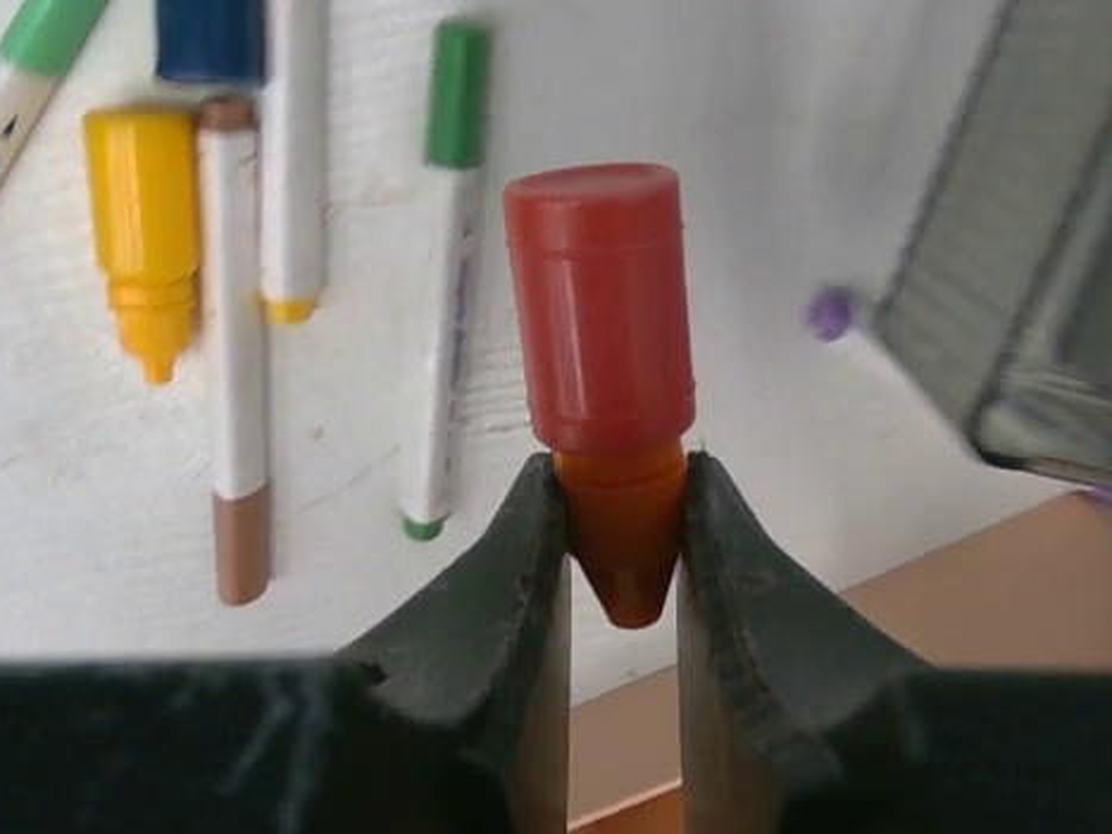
how big is the yellow marker at pixel <144, 237> lengthwise
No need to be exact. About 6 centimetres.
Tell me how far it is between the short red-capped marker at pixel <598, 308> and the yellow marker at pixel <144, 237>. No need to be exact. About 15 centimetres.
I need to know which of the short red-capped marker at pixel <598, 308> and the yellow marker at pixel <144, 237> is farther from the camera. The yellow marker.
